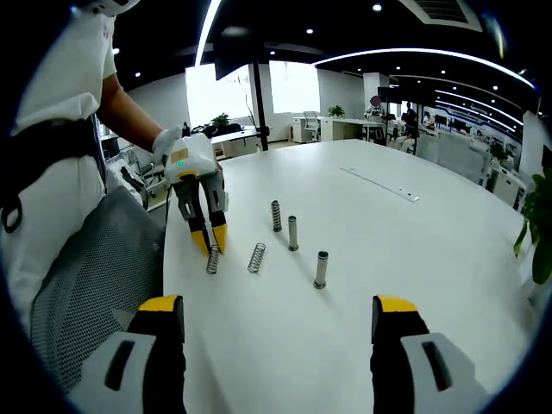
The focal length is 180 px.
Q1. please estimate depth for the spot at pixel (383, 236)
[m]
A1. 0.291m

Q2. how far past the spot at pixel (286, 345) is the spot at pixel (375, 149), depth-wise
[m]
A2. 0.722m

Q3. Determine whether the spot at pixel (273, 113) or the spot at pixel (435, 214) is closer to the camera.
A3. The spot at pixel (435, 214)

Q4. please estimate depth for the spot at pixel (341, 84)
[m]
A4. 4.694m

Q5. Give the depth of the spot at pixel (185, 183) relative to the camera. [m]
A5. 0.257m

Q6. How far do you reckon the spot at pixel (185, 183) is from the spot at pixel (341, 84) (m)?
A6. 6.550m

